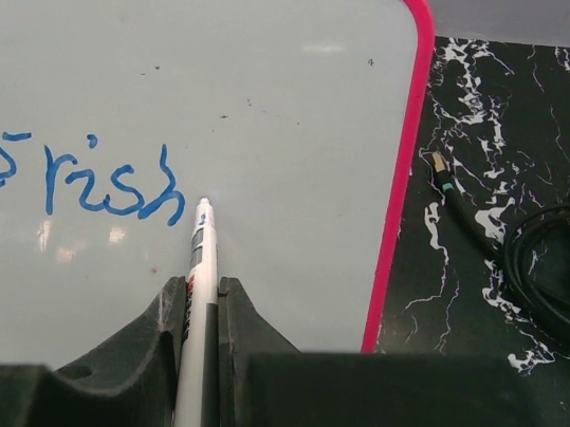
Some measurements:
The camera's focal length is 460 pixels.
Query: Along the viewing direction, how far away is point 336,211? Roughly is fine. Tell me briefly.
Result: The camera is separated from point 336,211 by 20 centimetres.
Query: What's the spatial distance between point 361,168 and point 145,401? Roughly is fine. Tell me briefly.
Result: The vector from point 361,168 to point 145,401 has a length of 14 centimetres.
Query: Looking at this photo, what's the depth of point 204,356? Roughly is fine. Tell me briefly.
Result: The estimated depth of point 204,356 from the camera is 10 centimetres.
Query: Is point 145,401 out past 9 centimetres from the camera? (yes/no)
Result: no
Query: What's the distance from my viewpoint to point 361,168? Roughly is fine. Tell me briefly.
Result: Point 361,168 appears at a camera distance of 19 centimetres.
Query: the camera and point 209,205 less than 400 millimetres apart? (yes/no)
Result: yes
